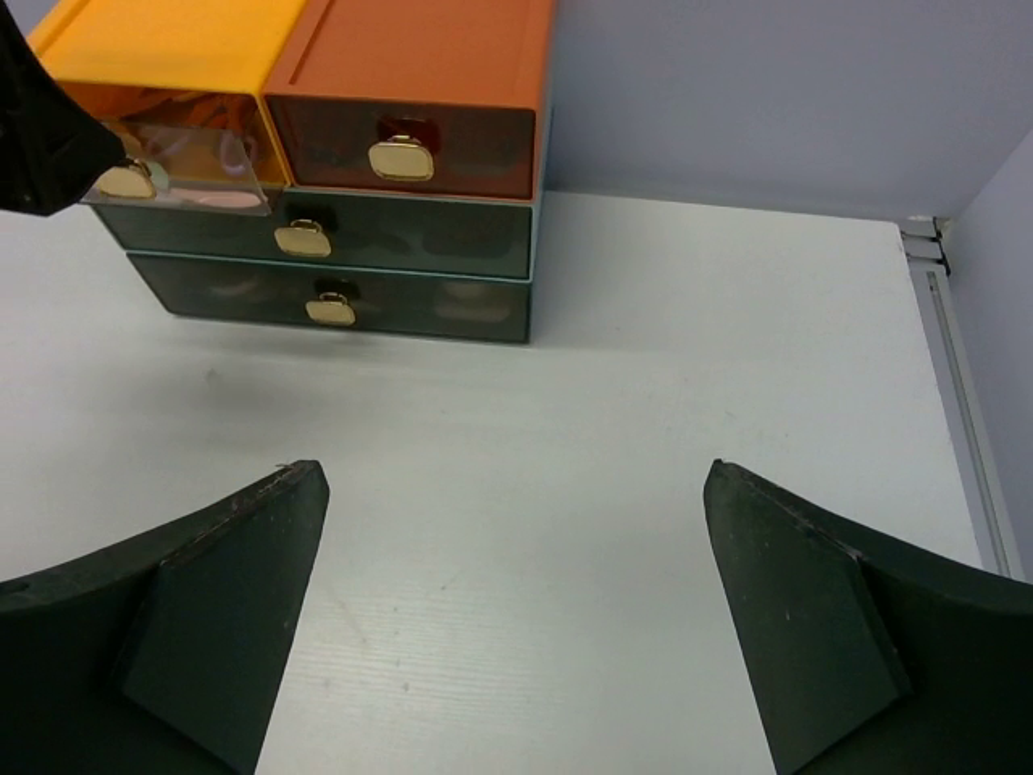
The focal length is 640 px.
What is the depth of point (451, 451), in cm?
50.6
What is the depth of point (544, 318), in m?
0.57
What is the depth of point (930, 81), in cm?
53.8
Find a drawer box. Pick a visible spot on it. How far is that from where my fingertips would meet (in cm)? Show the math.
Where the fingertips would meet: at (510, 474), depth ≈ 14.9 cm
Drawer box: at (404, 96), depth ≈ 36.5 cm
Ahead = object depth − fingertip depth = 36.5 − 14.9 = 21.6 cm
Right of the fingertips ≈ -6.1 cm
Down from the fingertips ≈ -18.8 cm
Distance = √(ahead² + right² + down²) = √(21.6² + (-6.1)² + (-18.8)²) = 29.3 cm
